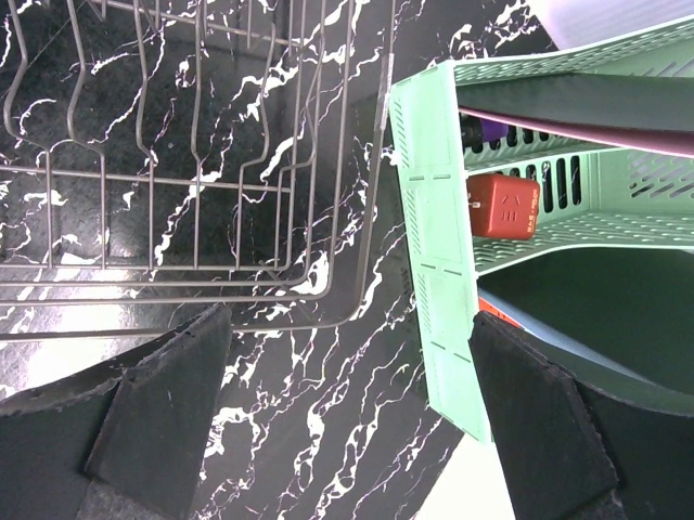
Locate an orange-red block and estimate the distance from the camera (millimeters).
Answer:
(504, 207), 376 millimeters

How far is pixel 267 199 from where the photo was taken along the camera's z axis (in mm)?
349

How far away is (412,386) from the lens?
1.449 feet

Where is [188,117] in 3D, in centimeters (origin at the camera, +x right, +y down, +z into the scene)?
(-12.2, -11.0, 31.6)

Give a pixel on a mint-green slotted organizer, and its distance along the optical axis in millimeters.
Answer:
[434,239], 372 millimeters

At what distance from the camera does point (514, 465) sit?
0.362 feet

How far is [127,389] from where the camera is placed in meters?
0.08

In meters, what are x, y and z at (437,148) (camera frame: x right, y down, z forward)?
(0.068, -0.092, 0.335)

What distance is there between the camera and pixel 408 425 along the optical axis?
1.467 feet

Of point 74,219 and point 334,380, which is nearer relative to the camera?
point 74,219

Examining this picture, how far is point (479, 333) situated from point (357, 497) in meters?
0.37

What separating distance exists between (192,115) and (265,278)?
5.48 inches

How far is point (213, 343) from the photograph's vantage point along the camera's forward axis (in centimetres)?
13.2

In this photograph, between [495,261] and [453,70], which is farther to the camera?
[495,261]

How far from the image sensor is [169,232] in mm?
322

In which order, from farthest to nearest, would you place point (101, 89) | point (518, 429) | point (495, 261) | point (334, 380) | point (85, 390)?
point (334, 380) > point (495, 261) > point (101, 89) > point (518, 429) > point (85, 390)

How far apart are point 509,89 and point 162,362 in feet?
1.21

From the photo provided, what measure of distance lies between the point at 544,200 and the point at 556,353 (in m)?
0.42

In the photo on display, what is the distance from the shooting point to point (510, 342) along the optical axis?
112mm
